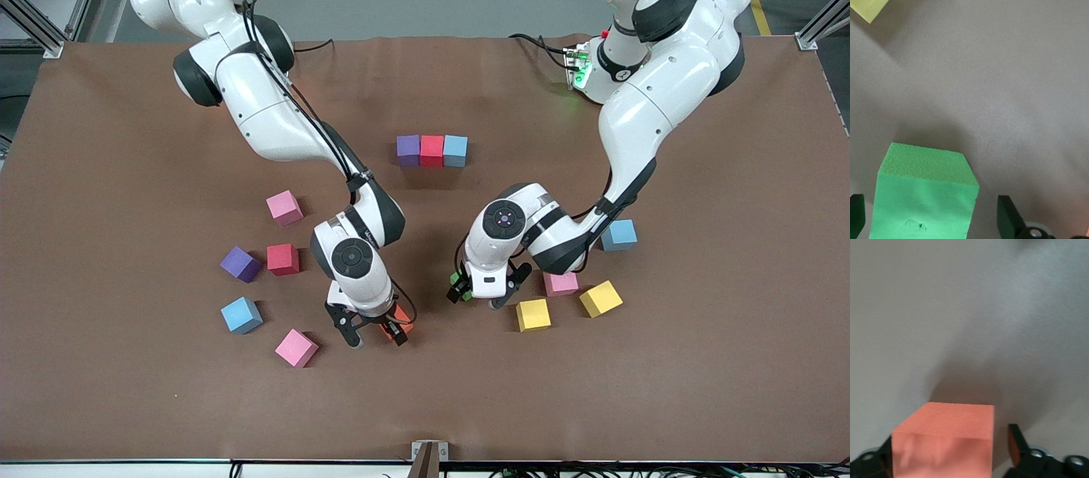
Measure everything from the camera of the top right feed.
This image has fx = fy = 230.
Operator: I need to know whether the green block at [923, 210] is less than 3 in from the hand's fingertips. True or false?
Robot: true
